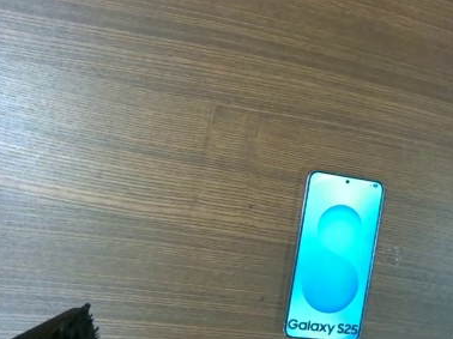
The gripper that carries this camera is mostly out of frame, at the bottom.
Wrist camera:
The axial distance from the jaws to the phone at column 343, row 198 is 232 mm.
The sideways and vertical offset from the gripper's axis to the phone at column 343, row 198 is 52 mm right and 79 mm down.
